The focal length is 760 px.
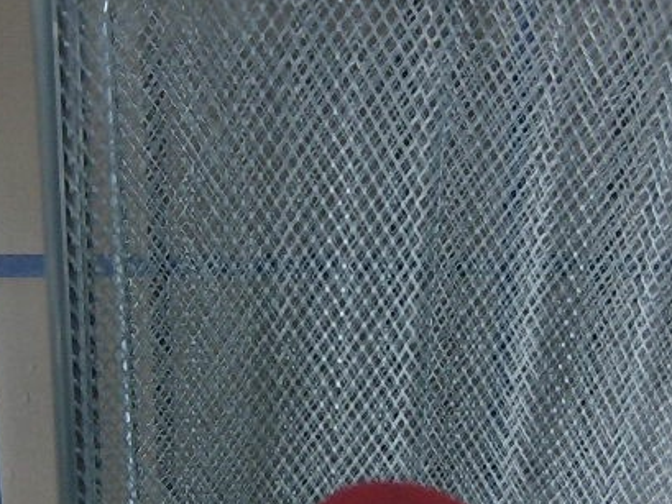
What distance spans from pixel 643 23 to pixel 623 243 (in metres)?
0.085

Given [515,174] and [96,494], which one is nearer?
[96,494]

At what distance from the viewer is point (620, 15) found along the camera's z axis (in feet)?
0.963

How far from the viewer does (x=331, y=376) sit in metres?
0.324

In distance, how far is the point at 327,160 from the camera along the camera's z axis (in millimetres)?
309

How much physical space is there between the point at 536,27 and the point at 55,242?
200mm

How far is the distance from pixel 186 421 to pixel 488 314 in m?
0.139

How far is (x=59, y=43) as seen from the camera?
16.5 cm

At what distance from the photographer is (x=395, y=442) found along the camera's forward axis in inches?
12.73

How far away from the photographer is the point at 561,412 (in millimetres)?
313

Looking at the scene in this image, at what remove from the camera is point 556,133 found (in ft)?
0.997

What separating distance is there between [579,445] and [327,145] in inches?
6.36

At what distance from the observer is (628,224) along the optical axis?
1.017ft

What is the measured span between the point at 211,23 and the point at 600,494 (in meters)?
0.246

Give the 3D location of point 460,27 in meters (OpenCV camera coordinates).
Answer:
(0.047, -0.084, 0.292)

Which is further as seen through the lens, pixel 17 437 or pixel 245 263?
pixel 17 437

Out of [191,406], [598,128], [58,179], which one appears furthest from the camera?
[191,406]

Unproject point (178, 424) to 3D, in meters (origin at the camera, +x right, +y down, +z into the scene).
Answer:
(-0.069, 0.076, 0.332)

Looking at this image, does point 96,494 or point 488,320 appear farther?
point 488,320

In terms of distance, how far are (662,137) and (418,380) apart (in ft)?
0.456

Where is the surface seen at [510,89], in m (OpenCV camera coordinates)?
(0.067, -0.063, 0.299)

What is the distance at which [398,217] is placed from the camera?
31.2cm

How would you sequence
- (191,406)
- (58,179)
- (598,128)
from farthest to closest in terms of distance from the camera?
(191,406) > (598,128) > (58,179)
